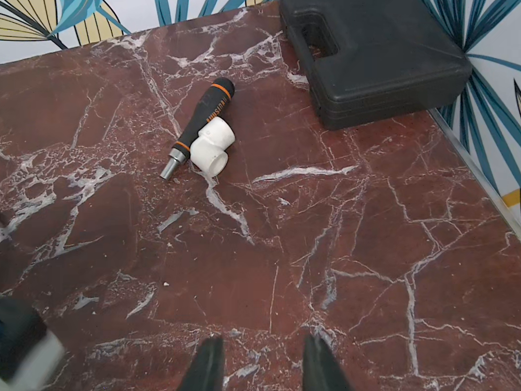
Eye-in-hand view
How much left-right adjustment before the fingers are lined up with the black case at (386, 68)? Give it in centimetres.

15.0 centimetres right or so.

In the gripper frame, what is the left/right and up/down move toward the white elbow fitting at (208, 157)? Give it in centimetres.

To center the white elbow fitting at (208, 157) on the tool axis, the gripper moves 6.4 centimetres left and 8.2 centimetres down.

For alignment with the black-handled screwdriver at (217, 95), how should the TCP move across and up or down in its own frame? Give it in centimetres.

Move the gripper 5.9 centimetres left and 3.4 centimetres down.

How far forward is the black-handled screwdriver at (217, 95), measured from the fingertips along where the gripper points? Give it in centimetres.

That'd be 37.0 centimetres.

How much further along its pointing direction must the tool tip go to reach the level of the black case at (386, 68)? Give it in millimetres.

Around 350 millimetres forward.

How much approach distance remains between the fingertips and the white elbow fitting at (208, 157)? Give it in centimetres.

Estimated 29.4 centimetres.

